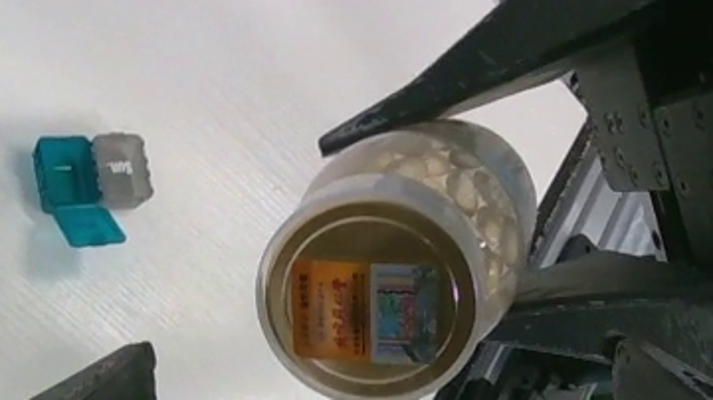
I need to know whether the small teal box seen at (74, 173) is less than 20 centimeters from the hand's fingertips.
nope
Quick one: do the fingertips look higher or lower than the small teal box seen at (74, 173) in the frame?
lower
